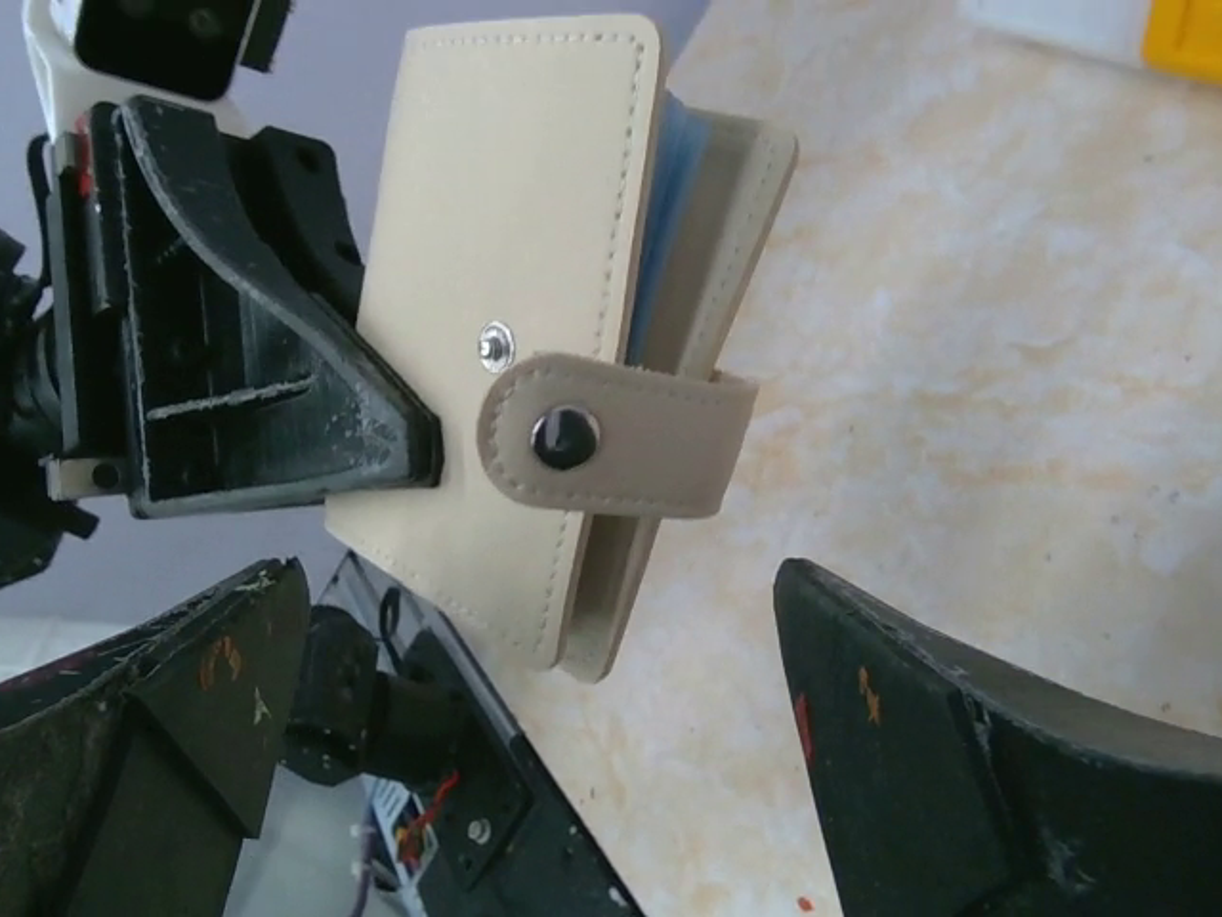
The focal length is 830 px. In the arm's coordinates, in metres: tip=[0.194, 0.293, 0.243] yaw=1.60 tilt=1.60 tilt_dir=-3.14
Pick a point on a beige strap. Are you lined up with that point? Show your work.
Beige strap: at (671, 419)
Going straight down, the gripper lands at: (534, 578)
Gap right in the image ≈ 0.042 m
Gap up in the image ≈ 0.002 m
Image right, in the arm's axes = (cos(yaw), sin(yaw)) = (cos(1.60), sin(1.60)) = (-0.029, 1.000)
Image up, in the arm's axes = (-sin(yaw), cos(yaw)) = (-1.000, -0.029)
Move = gap right * image right + gap up * image up = 0.042 * (-0.029, 1.000) + 0.002 * (-1.000, -0.029) = (-0.003, 0.042) m
Goal = tip + move = (0.194, 0.293) + (-0.003, 0.042) = (0.191, 0.335) m
Distance to move = sqrt((-0.003)^2 + 0.042^2) = 0.042 m
Lined up (within 0.02 m)? 0.042 >= 0.02, so no
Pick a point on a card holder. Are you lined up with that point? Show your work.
Card holder: at (506, 239)
Going straight down, the gripper lands at: (534, 578)
Gap right in the image ≈ 0.032 m (measured parallel to the ground, though from here the point appears left of the landing spot)
Gap up in the image ≈ 0.034 m
Image right, in the arm's axes = (cos(yaw), sin(yaw)) = (cos(1.60), sin(1.60)) = (-0.029, 1.000)
Image up, in the arm's axes = (-sin(yaw), cos(yaw)) = (-1.000, -0.029)
Move = gap right * image right + gap up * image up = 0.032 * (-0.029, 1.000) + 0.034 * (-1.000, -0.029) = (-0.035, 0.031) m
Goal = tip + move = (0.194, 0.293) + (-0.035, 0.031) = (0.159, 0.324) m
Distance to move = sqrt((-0.035)^2 + 0.031^2) = 0.047 m
Lined up (within 0.02 m)? 0.047 >= 0.02, so no
